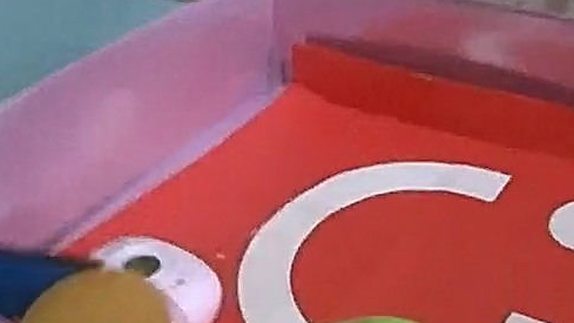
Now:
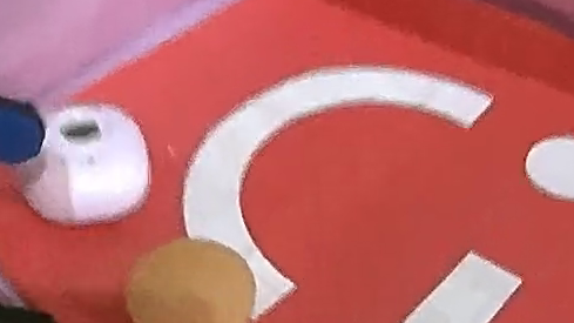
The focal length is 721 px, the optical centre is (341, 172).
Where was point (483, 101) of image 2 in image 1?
[501, 178]
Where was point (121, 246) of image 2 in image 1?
out of view
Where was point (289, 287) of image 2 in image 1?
out of view
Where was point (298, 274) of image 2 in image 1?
out of view
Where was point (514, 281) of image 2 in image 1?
out of view
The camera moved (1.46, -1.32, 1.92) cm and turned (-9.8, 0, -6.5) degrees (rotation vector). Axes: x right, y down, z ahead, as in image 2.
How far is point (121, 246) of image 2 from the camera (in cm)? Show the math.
In image 1: out of view, so can't triangulate
Estimated depth ≈ 23.3 cm
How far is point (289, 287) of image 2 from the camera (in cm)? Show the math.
In image 1: out of view, so can't triangulate
Estimated depth ≈ 22.5 cm
